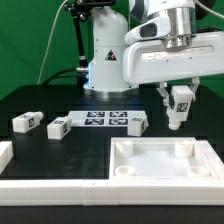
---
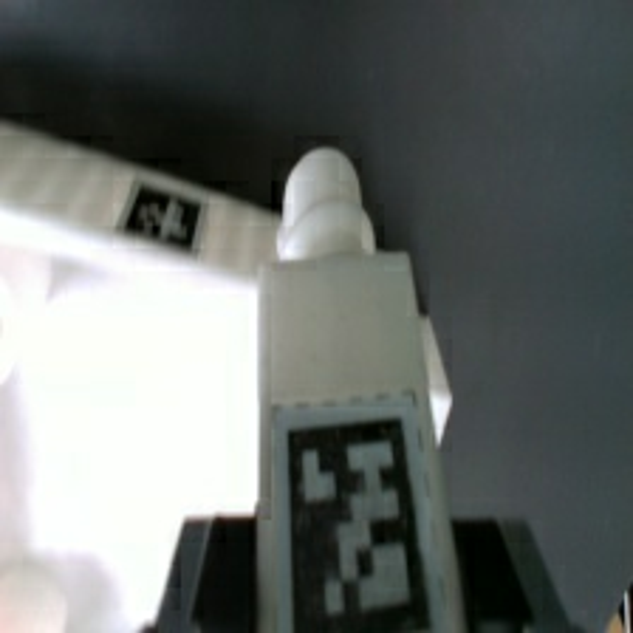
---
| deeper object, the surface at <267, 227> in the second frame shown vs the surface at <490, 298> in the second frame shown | The surface at <490, 298> in the second frame shown |
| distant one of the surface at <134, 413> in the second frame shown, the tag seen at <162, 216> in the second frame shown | The surface at <134, 413> in the second frame shown |
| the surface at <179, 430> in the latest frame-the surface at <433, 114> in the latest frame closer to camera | The surface at <433, 114> in the latest frame |
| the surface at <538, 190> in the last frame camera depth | 170 mm |
